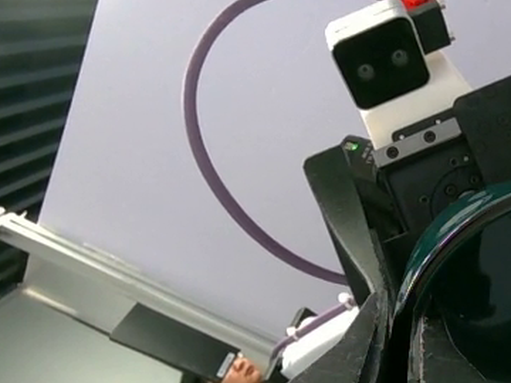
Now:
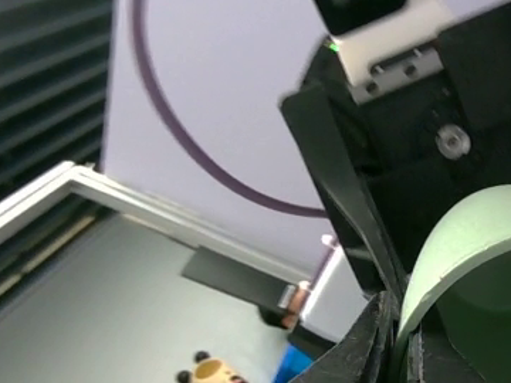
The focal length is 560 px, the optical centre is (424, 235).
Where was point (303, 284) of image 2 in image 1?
[246, 353]
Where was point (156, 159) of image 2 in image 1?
[103, 210]
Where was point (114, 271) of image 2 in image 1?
[2, 354]
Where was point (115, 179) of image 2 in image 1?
[51, 230]
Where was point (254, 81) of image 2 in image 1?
[222, 135]
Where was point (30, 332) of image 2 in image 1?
out of view
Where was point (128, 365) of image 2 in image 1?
out of view
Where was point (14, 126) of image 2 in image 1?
out of view
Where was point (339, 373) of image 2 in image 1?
on the gripper
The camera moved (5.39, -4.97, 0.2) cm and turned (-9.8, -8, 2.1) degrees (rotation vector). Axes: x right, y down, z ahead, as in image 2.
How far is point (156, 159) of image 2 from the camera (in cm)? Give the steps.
Same point in image 1: (103, 210)
Lens distortion: small
Corrected for the turn = (103, 210) rotated by (9.8, 8, -2.1) degrees = (192, 127)
Parallax in x = 192 - 156 = 36 px
Pixels from centre = 192 - 424 = -232 px
Depth = (focal length * move right - pixels from centre * move ahead) / parallax = (560 * 5.39 - (-232) * 0.2) / 36 = (3018.4 - (-46.4)) / 36 = 3064.8 / 36 = 85.1 cm
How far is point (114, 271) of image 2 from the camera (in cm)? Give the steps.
Same point in image 1: (2, 354)
Lens distortion: too large to triangulate
Depth by eye ~ 363.6 cm
